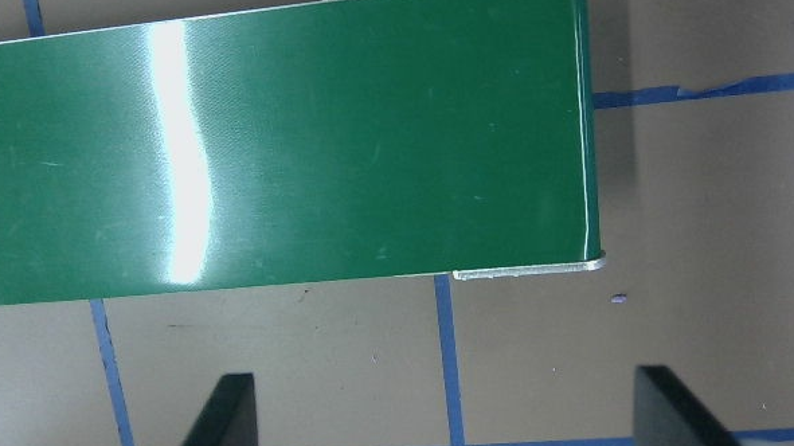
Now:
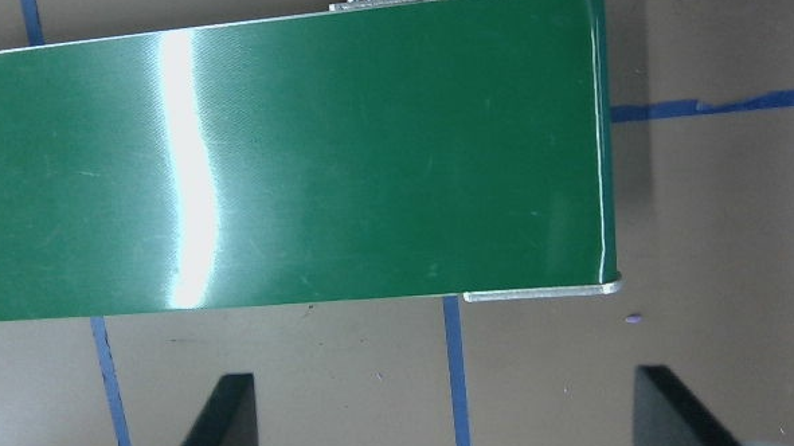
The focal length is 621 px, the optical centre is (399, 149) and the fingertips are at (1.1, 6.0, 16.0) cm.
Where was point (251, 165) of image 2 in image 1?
[244, 150]
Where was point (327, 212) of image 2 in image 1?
[319, 195]
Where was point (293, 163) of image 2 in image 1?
[286, 147]
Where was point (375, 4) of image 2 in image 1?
out of view
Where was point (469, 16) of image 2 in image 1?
[457, 5]
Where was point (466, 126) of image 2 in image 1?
[455, 110]
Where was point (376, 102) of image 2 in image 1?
[368, 88]
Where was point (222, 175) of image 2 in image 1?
[215, 160]
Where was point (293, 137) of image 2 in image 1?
[286, 123]
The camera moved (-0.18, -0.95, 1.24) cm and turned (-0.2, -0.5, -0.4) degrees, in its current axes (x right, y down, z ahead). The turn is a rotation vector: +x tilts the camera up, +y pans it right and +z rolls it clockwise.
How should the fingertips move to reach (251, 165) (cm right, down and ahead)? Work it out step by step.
Same point in image 1: (244, 150)
Lens distortion: small
Corrected for the turn = (244, 150) rotated by (0.2, 0.5, 0.4) degrees = (250, 147)
Shift in y = 147 − 165 = -18 px
Pixels from centre = 147 − 149 = -2 px
Depth = (focal length × move down − pixels from centre × move ahead) ÷ shift = (621 × (-0.95) − (-2) × 1.24) ÷ (-18) = (-589.95 − (-2.48)) ÷ (-18) = -587.47 ÷ (-18) = 32.6 cm
Right of the camera = (x − centre x) × depth ÷ focal length = (251 − 399) × 32.6 ÷ 621 = -7.8 cm
Down from the camera = (y − centre y) × depth ÷ focal length = (165 − 149) × 32.6 ÷ 621 = 0.8 cm
From the fingertips = (right, down, depth) − fingertips = (-7.8, 0.8, 32.6) − (1.1, 6.0, 16.0) = (-8.9, -5.2, 16.6) cm
Would closing now pinch that exact spot? no
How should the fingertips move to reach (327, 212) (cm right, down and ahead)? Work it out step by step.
Same point in image 1: (319, 195)
Lens distortion: small
Corrected for the turn = (319, 195) rotated by (0.2, 0.5, 0.4) degrees = (324, 192)
Shift in y = 192 − 212 = -20 px
Pixels from centre = 192 − 149 = 43 px
Depth = (focal length × move down − pixels from centre × move ahead) ÷ shift = (621 × (-0.95) − 43 × 1.24) ÷ (-20) = (-589.95 − 53.32) ÷ (-20) = -643.27 ÷ (-20) = 32.2 cm
Right of the camera = (x − centre x) × depth ÷ focal length = (327 − 399) × 32.2 ÷ 621 = -3.7 cm
Down from the camera = (y − centre y) × depth ÷ focal length = (212 − 149) × 32.2 ÷ 621 = 3.3 cm
From the fingertips = (right, down, depth) − fingertips = (-3.7, 3.3, 32.2) − (1.1, 6.0, 16.0) = (-4.8, -2.7, 16.2) cm
Would closing now pinch that exact spot? no
